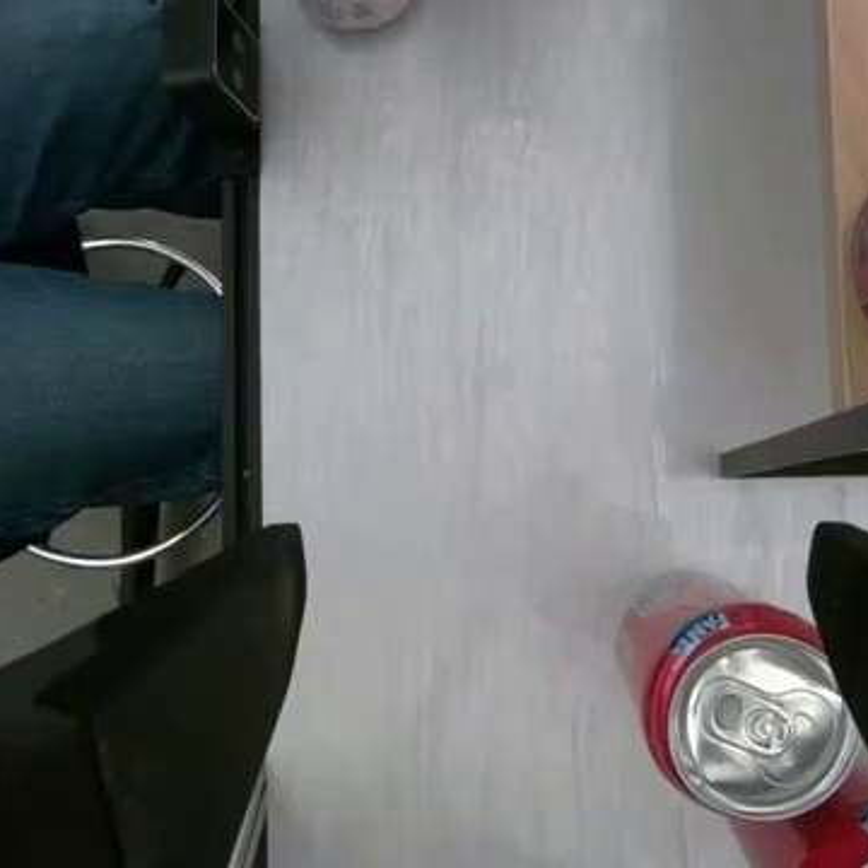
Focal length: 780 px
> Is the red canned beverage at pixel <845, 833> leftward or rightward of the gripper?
right
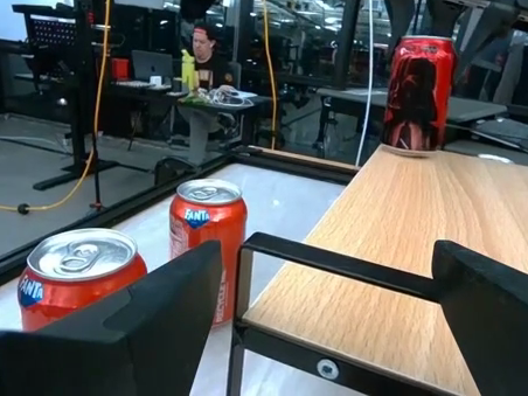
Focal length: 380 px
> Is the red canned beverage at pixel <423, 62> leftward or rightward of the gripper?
right
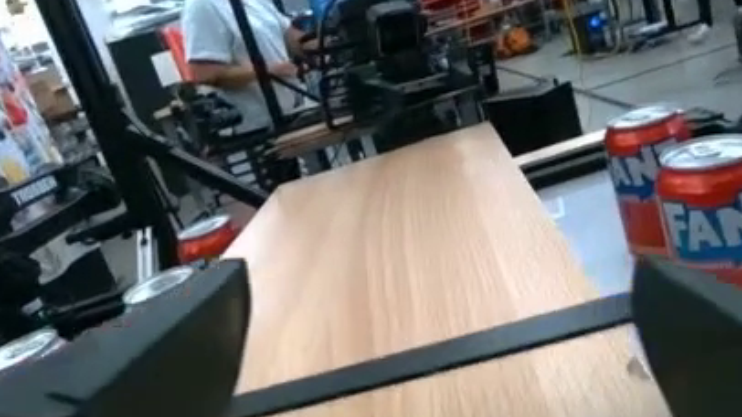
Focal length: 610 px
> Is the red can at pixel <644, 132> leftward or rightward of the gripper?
right
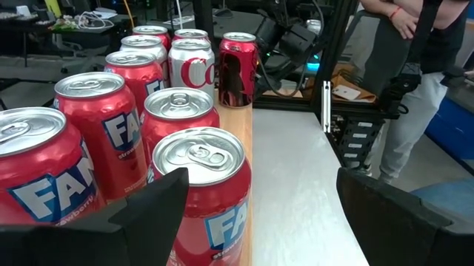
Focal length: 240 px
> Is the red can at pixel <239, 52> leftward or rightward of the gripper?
left
